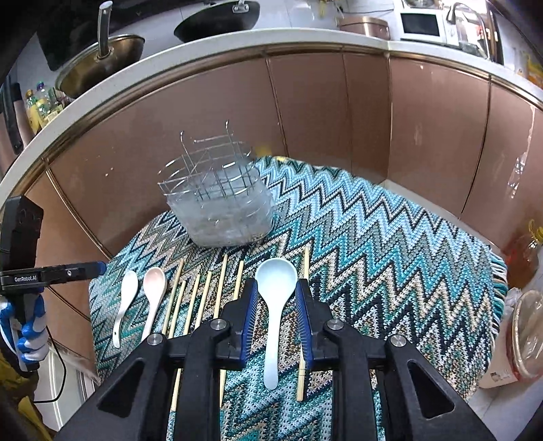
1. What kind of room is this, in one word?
Kitchen
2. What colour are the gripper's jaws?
Black
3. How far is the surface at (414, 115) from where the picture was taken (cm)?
63.6
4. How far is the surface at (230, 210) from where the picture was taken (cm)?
26.3
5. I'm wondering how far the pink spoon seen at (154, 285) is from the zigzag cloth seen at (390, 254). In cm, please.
33.4
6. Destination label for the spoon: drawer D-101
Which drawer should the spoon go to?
Drawer D-101
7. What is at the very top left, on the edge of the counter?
It is a metal pan with a handle.
